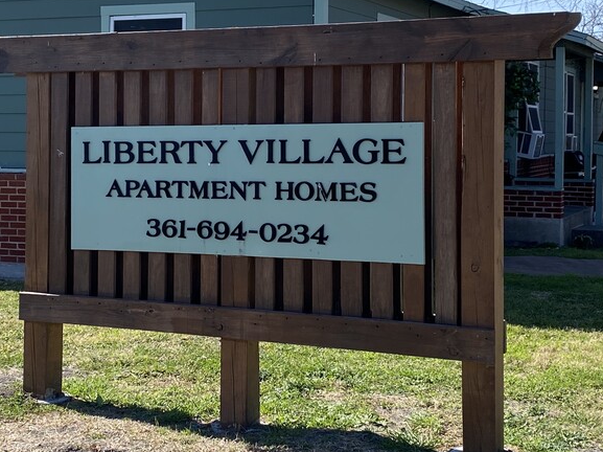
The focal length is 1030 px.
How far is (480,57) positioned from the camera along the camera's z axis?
172 inches

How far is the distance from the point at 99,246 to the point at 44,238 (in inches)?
13.2

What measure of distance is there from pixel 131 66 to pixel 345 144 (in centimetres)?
116

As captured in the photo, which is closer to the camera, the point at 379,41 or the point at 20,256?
the point at 379,41

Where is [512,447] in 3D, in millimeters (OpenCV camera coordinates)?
(934, 980, 4712)

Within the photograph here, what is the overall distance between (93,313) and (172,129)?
101 cm

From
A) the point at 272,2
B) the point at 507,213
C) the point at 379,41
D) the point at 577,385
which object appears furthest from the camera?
the point at 507,213

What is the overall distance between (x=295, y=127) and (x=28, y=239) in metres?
1.57

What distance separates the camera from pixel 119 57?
4982 mm

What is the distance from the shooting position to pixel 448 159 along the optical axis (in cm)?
447

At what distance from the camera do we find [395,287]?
4614 mm

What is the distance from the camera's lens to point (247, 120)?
15.7 feet

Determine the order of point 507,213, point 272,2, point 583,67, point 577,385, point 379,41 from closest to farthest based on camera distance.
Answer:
1. point 379,41
2. point 577,385
3. point 272,2
4. point 507,213
5. point 583,67

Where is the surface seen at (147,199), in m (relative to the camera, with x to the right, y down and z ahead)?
(-0.75, -0.13, 4.98)

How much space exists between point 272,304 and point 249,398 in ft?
1.53

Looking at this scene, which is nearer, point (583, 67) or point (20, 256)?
point (20, 256)

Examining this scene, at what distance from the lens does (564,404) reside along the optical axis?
5418mm

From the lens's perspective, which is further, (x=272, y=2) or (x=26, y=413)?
(x=272, y=2)

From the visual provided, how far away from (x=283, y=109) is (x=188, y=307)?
40.9 inches

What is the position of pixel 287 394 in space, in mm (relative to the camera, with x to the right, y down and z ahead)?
(-74, 896, 5544)

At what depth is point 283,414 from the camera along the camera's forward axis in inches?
203

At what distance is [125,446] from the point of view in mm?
4559

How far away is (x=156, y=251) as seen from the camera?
4.97m
